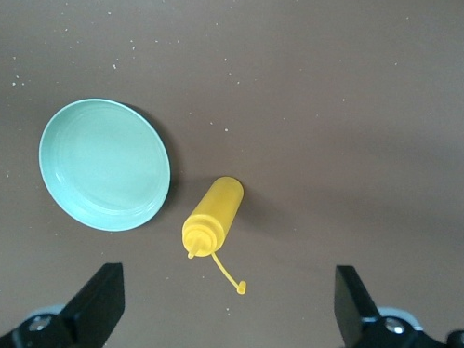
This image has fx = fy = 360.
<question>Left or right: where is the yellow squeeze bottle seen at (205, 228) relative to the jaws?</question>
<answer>Left.</answer>
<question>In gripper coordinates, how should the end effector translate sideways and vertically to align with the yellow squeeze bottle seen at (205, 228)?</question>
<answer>Left 4.2 cm / down 5.7 cm.</answer>
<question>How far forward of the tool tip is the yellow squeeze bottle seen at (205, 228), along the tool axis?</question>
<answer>Roughly 21.5 cm.</answer>
